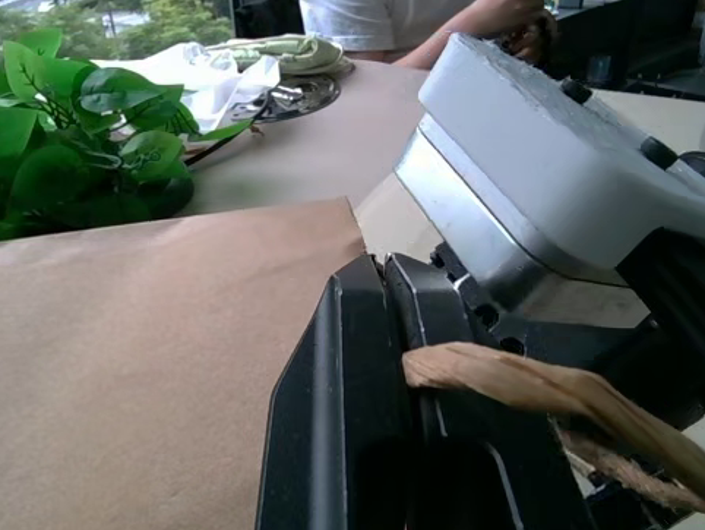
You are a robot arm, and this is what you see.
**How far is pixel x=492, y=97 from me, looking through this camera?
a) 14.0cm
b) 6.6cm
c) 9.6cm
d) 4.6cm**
c)

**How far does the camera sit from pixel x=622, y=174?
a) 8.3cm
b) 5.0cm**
a)

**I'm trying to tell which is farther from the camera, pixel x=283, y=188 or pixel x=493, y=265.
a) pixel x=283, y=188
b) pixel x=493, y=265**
a)

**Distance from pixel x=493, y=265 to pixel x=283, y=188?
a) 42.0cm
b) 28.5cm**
a)

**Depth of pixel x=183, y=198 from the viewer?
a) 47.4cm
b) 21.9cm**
a)

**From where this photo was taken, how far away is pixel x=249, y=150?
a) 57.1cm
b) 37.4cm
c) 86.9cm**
a)

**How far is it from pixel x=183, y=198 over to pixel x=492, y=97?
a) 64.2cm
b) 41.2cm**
b)

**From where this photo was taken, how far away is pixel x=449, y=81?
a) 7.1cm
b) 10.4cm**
b)

